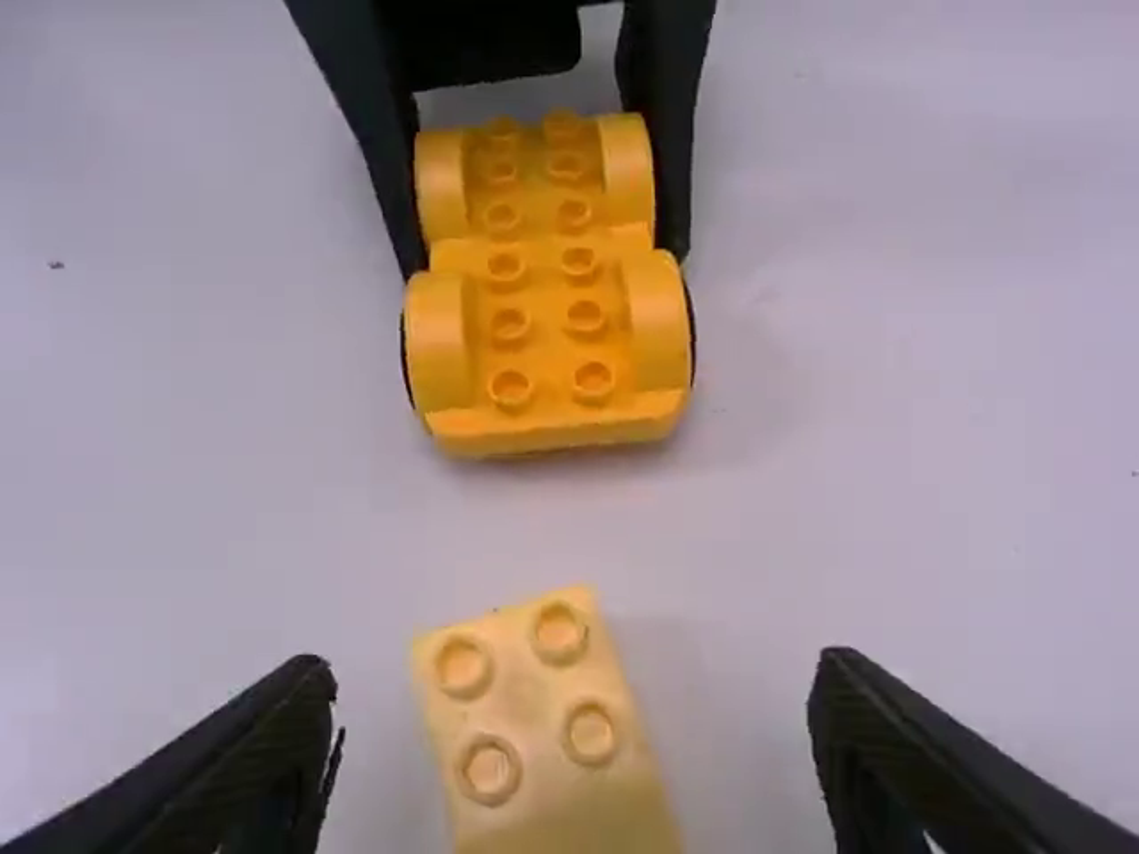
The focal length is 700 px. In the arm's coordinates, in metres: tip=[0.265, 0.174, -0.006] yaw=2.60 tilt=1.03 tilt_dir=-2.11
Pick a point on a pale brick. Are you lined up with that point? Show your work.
Pale brick: at (543, 746)
Spot straight below the gripper: (577, 713)
Gap right in the image ~ -0.005 m
Gap up in the image ~ -0.004 m
Image right, in the arm's axes = (cos(yaw), sin(yaw)) = (cos(2.60), sin(2.60)) = (-0.857, 0.516)
Image up, in the arm's axes = (-sin(yaw), cos(yaw)) = (-0.516, -0.857)
Move = gap right * image right + gap up * image up = -0.005 * (-0.857, 0.516) + (-0.004) * (-0.516, -0.857) = (0.006, 0.001) m
New position = tip + move = (0.265, 0.174) + (0.006, 0.001) = (0.271, 0.175) m
Length of the move = sqrt(0.006**2 + 0.001**2) = 0.006 m
Lined up (within 0.02 m)? 0.006 < 0.02, so yes
